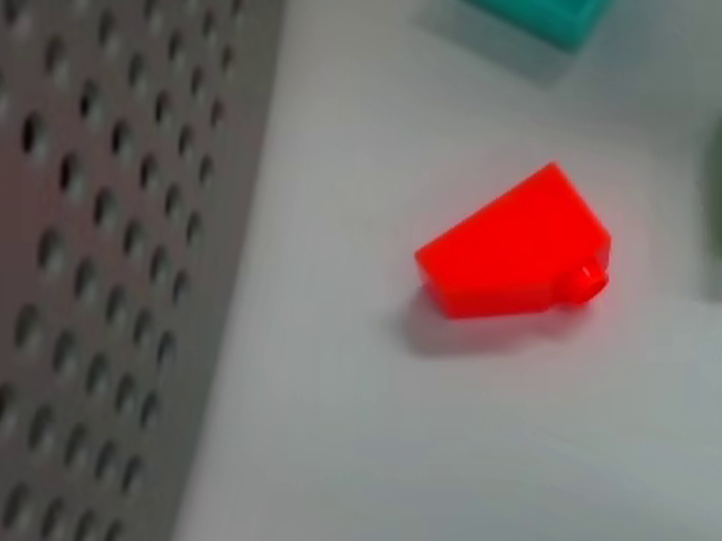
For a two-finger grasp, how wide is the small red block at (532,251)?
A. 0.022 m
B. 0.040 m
A.
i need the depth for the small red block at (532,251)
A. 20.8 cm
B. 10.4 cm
A.
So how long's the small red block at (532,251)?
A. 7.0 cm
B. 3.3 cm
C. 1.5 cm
B.
